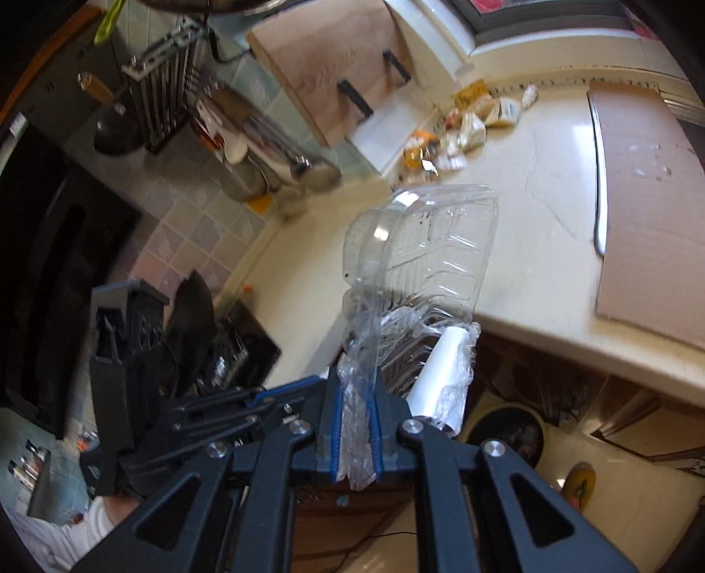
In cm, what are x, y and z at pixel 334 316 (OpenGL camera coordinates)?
(-2.7, -1.9, -38.3)

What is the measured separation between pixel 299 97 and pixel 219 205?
57.5 cm

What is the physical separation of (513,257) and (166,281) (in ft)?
2.834

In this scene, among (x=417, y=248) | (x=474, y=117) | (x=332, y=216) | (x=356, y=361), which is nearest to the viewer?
(x=356, y=361)

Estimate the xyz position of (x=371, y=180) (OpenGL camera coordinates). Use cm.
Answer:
(3.1, 22.2, -45.5)

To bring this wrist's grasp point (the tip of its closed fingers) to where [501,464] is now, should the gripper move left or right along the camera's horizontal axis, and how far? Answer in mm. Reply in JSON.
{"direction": "right", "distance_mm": 40}

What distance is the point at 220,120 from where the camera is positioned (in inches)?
16.55

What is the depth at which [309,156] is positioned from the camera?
1.579 ft

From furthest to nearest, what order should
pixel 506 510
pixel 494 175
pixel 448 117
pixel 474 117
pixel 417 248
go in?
1. pixel 448 117
2. pixel 474 117
3. pixel 494 175
4. pixel 417 248
5. pixel 506 510

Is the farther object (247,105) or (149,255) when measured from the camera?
(149,255)

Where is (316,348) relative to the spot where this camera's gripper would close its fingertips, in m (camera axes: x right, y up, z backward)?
(-0.054, -0.028, -0.248)

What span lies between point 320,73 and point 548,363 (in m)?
0.449

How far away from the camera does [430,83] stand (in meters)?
0.419

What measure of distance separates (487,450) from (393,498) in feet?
2.781

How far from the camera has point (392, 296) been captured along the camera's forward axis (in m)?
0.170

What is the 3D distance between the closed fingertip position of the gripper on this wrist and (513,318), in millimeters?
154

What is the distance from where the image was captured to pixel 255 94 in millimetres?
357

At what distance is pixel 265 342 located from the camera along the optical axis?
0.477 meters

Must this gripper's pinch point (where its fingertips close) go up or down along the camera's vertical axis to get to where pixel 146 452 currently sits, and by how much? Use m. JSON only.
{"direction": "down", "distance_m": 0.040}

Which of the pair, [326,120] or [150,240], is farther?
[150,240]

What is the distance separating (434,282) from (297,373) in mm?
268

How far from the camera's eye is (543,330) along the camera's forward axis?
0.176 metres

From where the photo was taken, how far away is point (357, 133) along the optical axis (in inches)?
15.72

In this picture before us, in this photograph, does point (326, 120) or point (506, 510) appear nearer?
point (506, 510)

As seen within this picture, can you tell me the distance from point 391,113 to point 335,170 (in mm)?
165

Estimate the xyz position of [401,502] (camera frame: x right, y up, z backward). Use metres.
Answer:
(0.164, -0.687, -0.733)

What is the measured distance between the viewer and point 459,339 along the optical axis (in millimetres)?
150
